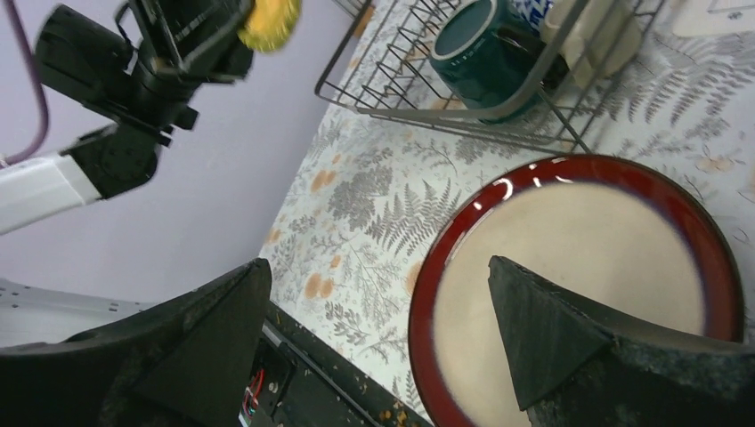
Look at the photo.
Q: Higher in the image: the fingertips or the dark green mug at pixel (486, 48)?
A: The dark green mug at pixel (486, 48) is higher in the image.
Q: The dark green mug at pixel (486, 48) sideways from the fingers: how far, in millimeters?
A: About 87 mm to the right.
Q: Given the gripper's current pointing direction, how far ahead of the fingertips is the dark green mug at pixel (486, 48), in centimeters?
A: That'd be 22.6 cm.
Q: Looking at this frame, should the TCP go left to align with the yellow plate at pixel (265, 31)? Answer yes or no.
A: yes
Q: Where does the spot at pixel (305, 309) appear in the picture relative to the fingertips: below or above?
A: In the picture, the spot at pixel (305, 309) is below the fingertips.
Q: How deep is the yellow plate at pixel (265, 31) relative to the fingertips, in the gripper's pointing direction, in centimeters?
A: Looks like 17.4 cm.
